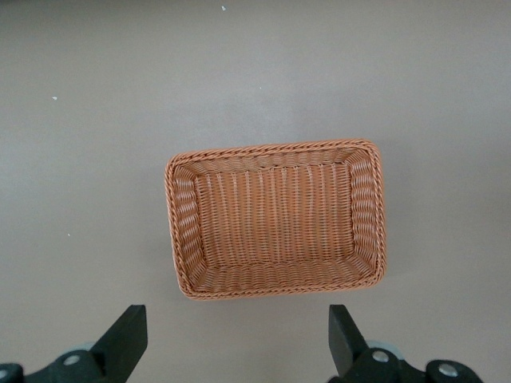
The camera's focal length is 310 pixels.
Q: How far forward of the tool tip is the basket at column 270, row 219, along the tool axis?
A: 39.2 cm.
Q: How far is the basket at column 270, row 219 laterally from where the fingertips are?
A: 3.2 cm right.
